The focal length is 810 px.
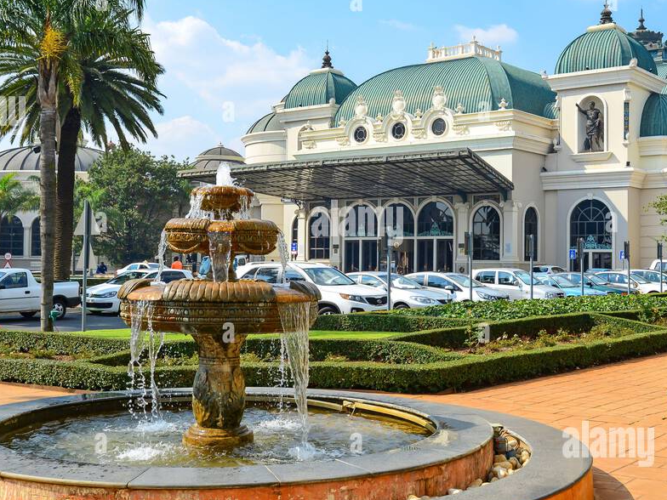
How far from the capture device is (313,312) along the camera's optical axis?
6.94 meters

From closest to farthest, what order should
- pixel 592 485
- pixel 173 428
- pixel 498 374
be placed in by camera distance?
1. pixel 592 485
2. pixel 173 428
3. pixel 498 374

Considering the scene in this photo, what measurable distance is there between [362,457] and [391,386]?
222 inches

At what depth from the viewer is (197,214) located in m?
8.45

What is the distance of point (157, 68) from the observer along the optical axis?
21897 mm

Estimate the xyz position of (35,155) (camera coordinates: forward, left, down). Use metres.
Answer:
(79.54, 28.84, -9.17)

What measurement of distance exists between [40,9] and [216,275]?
12789 millimetres

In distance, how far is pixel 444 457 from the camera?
5.72m

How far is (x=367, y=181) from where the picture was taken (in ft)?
161

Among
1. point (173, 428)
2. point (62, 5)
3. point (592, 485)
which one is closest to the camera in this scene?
point (592, 485)

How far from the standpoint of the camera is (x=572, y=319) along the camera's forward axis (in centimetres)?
1689

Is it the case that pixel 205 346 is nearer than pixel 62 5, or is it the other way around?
pixel 205 346

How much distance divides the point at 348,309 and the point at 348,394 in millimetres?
12144

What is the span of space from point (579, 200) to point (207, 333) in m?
45.9

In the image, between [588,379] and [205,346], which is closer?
[205,346]

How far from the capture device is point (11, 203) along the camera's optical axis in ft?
208

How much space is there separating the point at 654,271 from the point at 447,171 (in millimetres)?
12899

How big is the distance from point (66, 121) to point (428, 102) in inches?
1268

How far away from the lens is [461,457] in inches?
230

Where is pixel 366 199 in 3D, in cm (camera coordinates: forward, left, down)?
(5605, -228, -349)

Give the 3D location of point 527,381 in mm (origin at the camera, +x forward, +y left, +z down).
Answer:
(12635, -3059, 2068)

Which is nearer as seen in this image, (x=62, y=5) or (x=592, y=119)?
(x=62, y=5)

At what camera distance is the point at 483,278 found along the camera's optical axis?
32353mm
